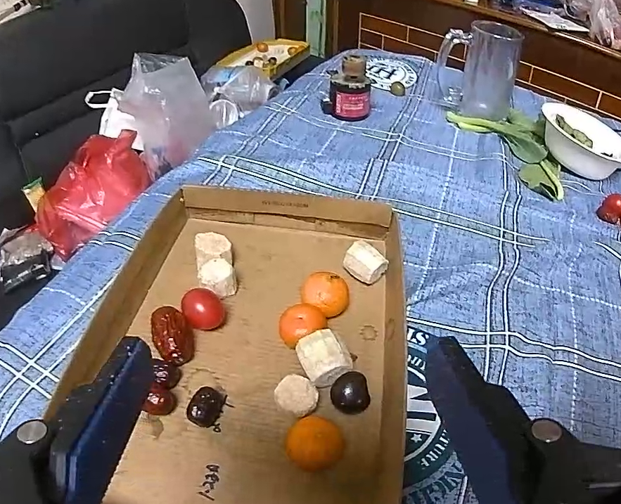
estimated depth of the tomato located at (202, 309) - 30 cm.
camera depth of the spot at (529, 102) - 65 cm.
farther item, the spot at (306, 105) vs the shallow cardboard tray located at (220, 497) - The spot at (306, 105).
estimated depth of the spot at (1, 55) - 79 cm.
